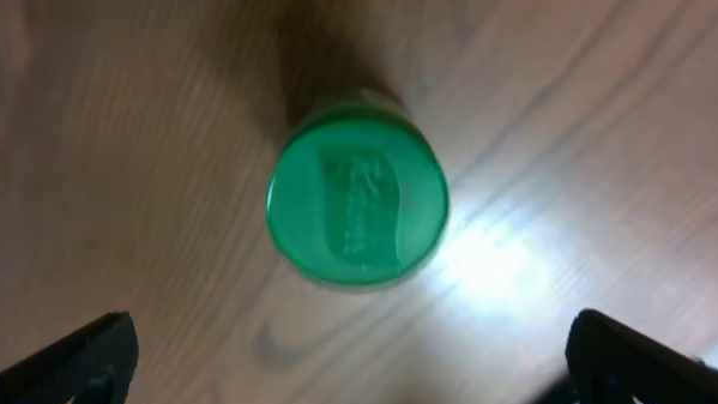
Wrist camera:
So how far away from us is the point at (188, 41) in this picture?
19.1 centimeters
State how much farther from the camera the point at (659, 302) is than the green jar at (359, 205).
11.7 centimeters
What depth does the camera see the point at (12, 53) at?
19.2 centimeters
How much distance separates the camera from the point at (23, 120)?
20.5 centimeters
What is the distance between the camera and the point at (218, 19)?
18.7 centimeters
